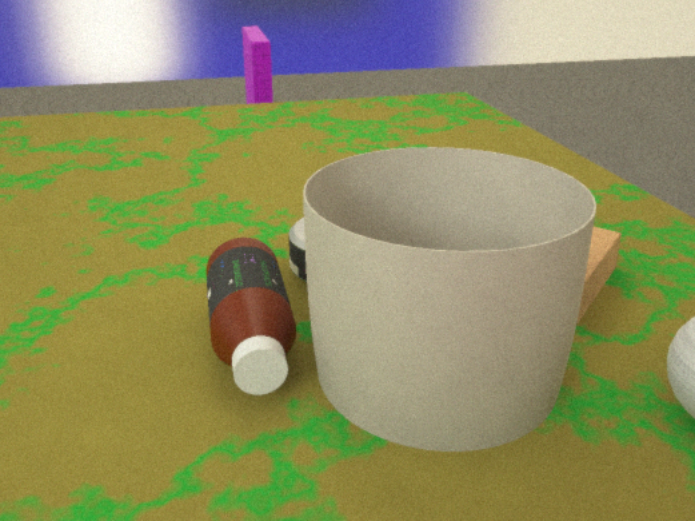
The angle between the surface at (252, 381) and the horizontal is 90 deg.
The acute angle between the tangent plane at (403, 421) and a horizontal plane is 84 deg.
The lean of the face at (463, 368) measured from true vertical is 2 deg.
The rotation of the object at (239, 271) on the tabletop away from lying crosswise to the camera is 77 deg.
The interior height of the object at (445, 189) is 11.2 centimeters.
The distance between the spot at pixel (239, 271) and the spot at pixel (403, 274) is 14.9 centimeters.
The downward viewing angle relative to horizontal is 27 deg.
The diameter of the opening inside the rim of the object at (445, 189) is 15.6 centimeters.
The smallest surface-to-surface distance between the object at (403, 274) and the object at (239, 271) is 1.0 centimeters.
